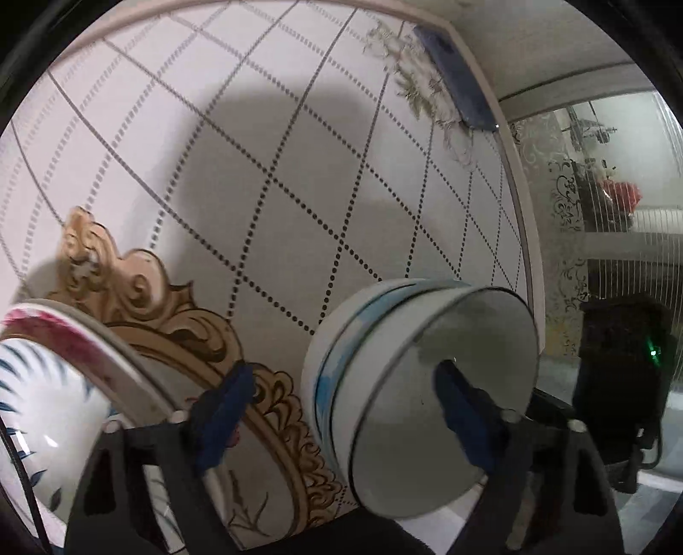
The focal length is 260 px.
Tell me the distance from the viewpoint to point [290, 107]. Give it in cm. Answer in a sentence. The camera sees point [290, 107] at a depth of 14 centimetres.
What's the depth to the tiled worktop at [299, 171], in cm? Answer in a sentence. The z-distance from the camera to the tiled worktop at [299, 171] is 15 centimetres.
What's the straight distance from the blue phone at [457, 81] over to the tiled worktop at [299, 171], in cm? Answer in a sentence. The tiled worktop at [299, 171] lies at a distance from the blue phone at [457, 81] of about 23 centimetres.
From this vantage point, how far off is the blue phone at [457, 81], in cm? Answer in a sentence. Looking through the camera, the blue phone at [457, 81] is about 20 centimetres away.
